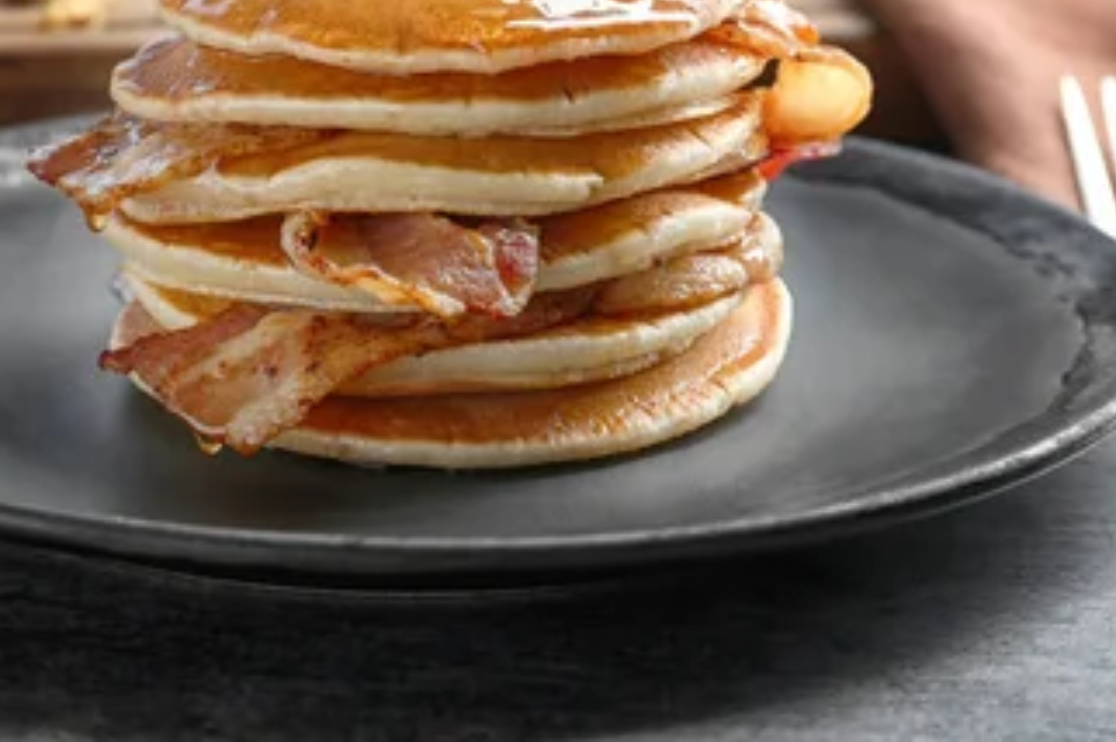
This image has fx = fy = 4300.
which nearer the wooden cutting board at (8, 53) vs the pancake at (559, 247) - the pancake
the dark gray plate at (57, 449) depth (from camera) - 71.3 cm
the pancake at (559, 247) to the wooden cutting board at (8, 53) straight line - 27.3 cm
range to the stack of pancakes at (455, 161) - 70.0 cm
